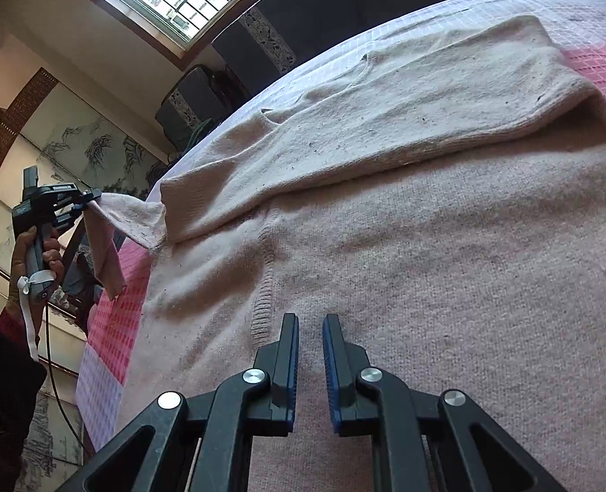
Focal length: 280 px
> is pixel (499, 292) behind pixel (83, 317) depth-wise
Nope.
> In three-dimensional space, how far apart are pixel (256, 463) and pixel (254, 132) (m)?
About 0.322 metres.
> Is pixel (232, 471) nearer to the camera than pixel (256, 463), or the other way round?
Pixel (232, 471).
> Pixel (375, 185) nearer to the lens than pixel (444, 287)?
Nope.
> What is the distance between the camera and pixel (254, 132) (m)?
About 0.308 metres.
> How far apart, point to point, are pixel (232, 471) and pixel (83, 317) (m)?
About 1.469 metres.
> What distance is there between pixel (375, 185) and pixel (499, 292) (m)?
About 0.097 metres.
